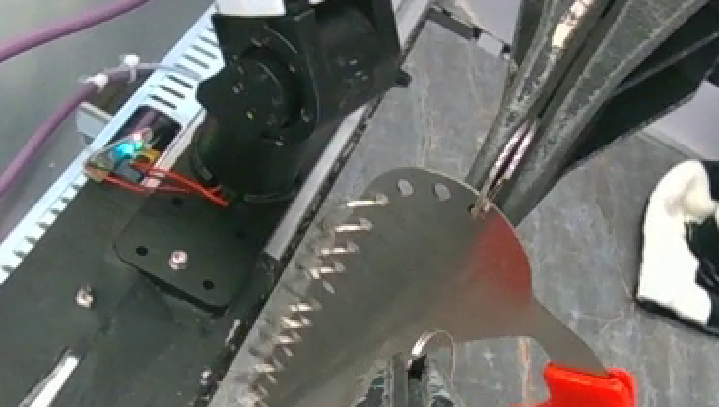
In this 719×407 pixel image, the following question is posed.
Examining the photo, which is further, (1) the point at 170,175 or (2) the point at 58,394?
(1) the point at 170,175

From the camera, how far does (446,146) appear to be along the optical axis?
1.980ft

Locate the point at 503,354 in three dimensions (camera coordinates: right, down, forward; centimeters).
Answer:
(8.8, 9.3, 51.1)

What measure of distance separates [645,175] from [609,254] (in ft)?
0.32

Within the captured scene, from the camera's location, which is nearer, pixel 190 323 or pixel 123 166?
pixel 190 323

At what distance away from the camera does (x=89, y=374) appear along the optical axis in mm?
424

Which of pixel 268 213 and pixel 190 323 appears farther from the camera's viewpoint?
pixel 268 213

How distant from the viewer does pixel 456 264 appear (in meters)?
0.18

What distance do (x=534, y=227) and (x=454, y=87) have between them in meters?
0.13

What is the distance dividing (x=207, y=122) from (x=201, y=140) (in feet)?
0.04

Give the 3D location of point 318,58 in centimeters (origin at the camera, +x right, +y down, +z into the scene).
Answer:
(-1.8, -6.7, 40.9)

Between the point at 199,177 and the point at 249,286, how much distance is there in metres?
0.07

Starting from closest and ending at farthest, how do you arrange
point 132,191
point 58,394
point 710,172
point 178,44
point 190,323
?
point 58,394 < point 190,323 < point 132,191 < point 178,44 < point 710,172

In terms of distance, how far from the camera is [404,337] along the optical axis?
0.608 ft

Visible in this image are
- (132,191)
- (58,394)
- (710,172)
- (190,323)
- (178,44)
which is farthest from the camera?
(710,172)

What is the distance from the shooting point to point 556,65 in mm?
170

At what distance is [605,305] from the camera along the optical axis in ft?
1.84

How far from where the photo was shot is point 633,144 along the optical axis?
26.40 inches

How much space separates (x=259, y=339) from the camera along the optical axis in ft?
1.53

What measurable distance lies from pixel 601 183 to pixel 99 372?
0.39 metres

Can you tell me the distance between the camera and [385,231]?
0.605 feet

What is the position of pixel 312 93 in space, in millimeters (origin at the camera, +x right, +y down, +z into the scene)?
(-21, -51, 412)

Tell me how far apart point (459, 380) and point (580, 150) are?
31.8cm
